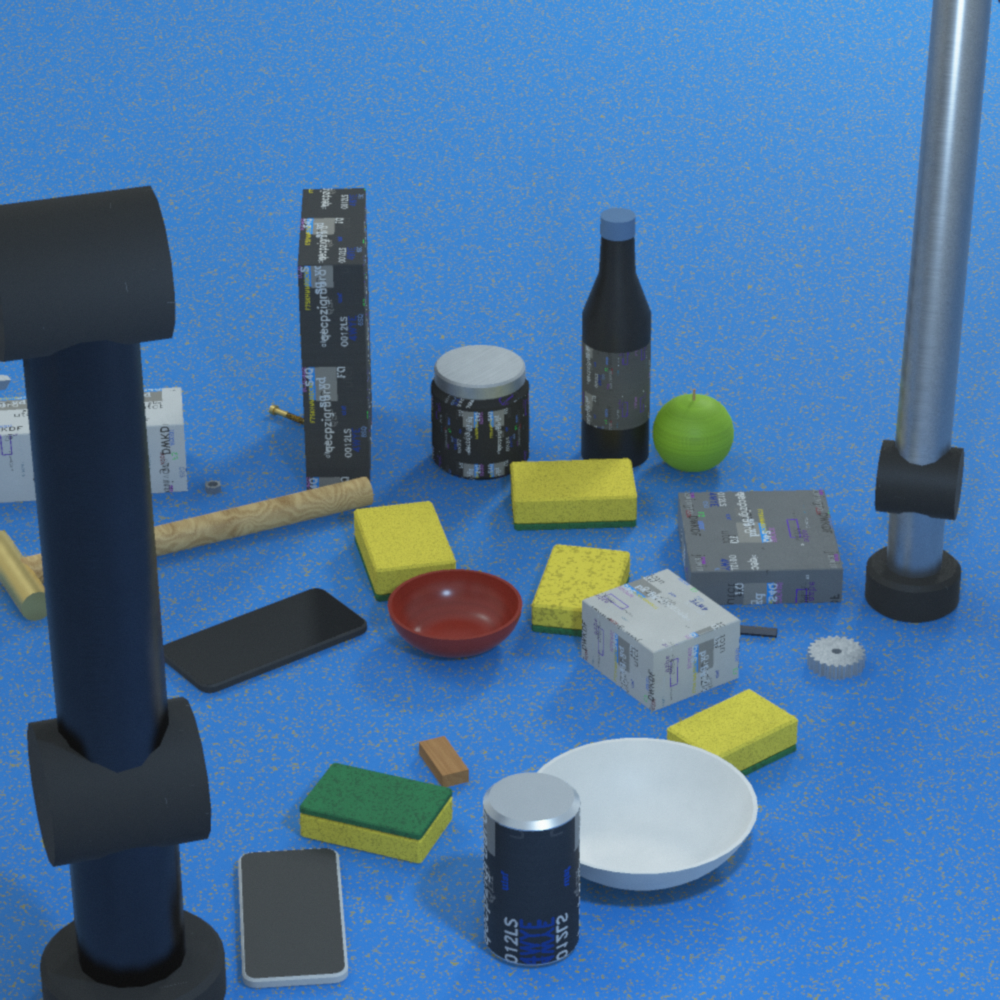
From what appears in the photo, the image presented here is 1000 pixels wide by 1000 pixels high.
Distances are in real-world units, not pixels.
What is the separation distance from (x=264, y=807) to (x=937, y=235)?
67.9 cm

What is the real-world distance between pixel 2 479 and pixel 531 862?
0.792 meters

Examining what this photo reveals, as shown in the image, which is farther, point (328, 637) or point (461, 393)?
point (461, 393)

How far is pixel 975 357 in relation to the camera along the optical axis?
3.023 meters

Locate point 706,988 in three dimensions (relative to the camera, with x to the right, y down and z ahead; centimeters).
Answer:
(14.1, 33.3, 221.5)

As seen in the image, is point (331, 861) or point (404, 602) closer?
point (331, 861)

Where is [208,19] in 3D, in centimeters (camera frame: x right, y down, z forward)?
(-33.9, -55.8, 377.4)

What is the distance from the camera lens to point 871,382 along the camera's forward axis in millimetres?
2981

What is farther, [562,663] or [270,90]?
[270,90]

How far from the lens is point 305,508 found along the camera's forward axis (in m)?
2.752

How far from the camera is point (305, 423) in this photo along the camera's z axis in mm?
2776

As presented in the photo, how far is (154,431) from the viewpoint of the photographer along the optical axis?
9.123 feet

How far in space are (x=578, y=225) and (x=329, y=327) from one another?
60.6 centimetres

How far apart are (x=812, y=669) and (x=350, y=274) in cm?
51.2

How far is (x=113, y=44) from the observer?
12.170 ft

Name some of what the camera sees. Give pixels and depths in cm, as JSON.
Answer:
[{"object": "sponge", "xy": [400, 544], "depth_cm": 267.2}]

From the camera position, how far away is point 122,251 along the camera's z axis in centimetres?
191.8

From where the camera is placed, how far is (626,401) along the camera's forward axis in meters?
2.809
